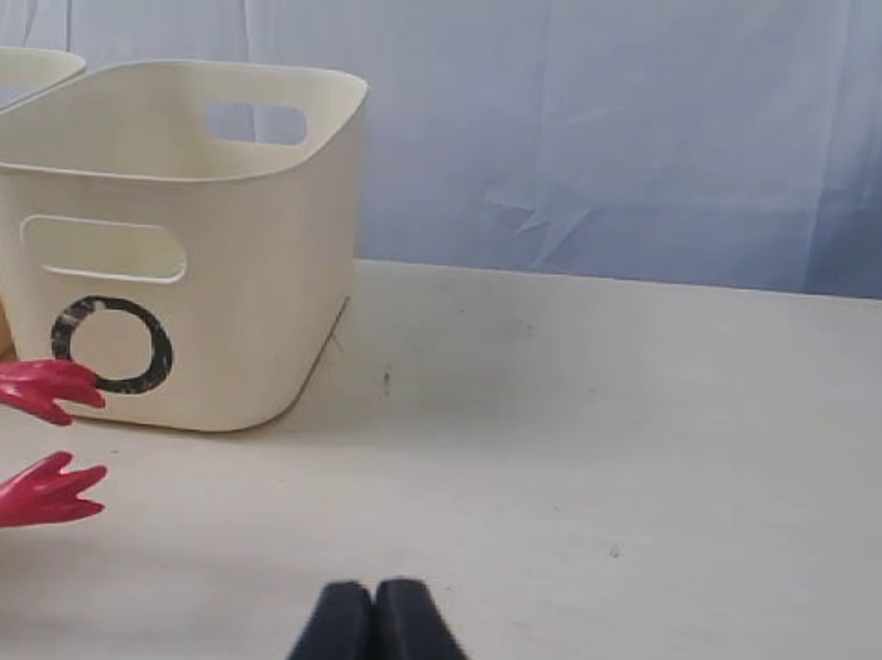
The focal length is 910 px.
Measured horizontally, which side edge of the photo is a longer distance from the red feet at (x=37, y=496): left or right?
right
To centre the red feet in the photo, should the camera be panned left or right?
left
